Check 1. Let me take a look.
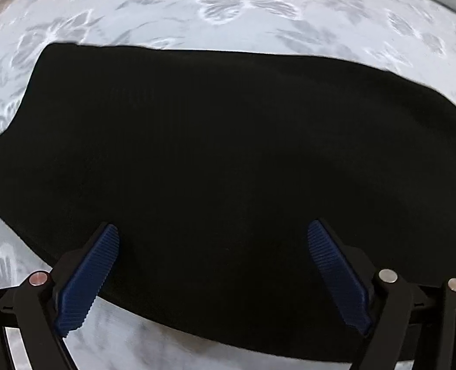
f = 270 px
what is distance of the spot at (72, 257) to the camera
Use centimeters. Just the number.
8.5
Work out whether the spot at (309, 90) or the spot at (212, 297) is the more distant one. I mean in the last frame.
spot at (309, 90)
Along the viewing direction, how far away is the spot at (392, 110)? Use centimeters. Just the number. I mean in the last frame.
18.3
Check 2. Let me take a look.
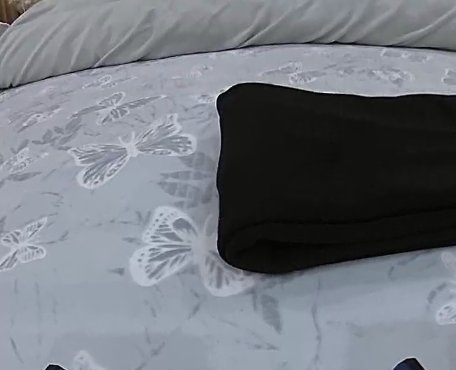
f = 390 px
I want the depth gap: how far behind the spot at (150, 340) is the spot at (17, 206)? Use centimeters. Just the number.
16.3
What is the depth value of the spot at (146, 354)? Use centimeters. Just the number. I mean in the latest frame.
20.7
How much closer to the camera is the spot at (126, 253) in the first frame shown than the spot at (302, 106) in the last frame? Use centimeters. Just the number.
21.2
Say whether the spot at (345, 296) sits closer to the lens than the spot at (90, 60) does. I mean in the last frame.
yes
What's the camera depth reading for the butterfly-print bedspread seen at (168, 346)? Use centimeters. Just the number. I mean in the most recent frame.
21.1
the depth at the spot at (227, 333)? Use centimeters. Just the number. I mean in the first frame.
12.0
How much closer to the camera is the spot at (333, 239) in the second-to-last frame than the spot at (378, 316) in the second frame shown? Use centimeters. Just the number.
10.5
